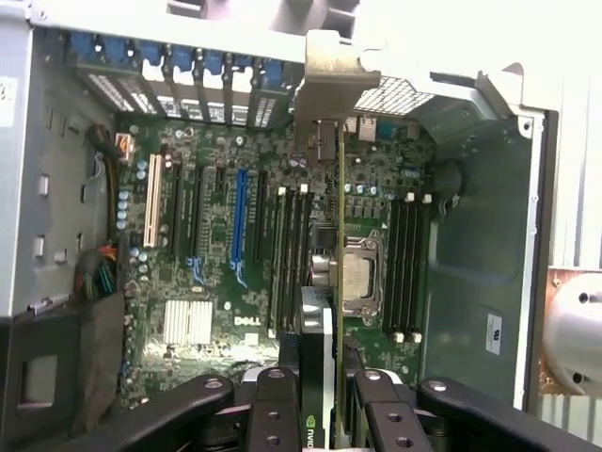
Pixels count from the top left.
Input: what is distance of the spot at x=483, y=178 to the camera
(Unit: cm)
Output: 32.4 centimetres
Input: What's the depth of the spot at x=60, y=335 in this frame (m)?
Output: 0.229 metres
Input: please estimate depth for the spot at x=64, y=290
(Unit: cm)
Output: 26.7 centimetres
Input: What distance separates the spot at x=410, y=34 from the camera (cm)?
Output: 42.5 centimetres
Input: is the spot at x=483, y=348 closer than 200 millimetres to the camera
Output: no
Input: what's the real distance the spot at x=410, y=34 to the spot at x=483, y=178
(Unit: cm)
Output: 21.0 centimetres
